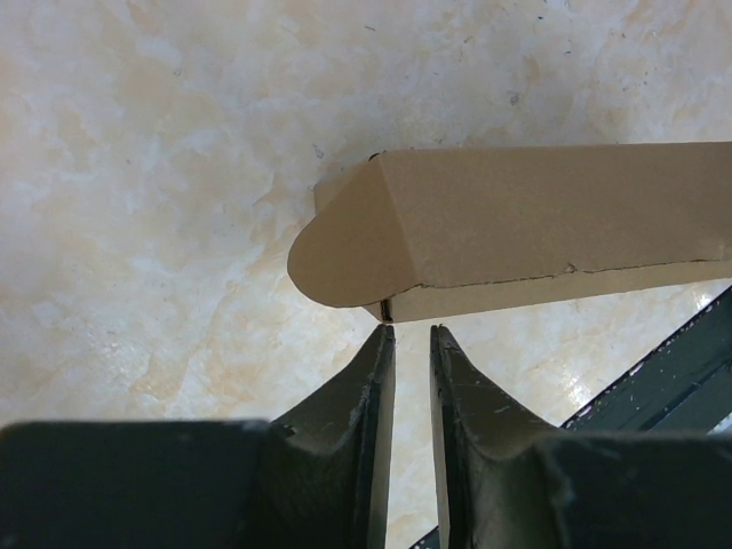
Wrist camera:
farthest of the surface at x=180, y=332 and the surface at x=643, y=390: the surface at x=643, y=390
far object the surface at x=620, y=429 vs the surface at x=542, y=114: the surface at x=620, y=429
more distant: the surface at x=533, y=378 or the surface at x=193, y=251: the surface at x=533, y=378
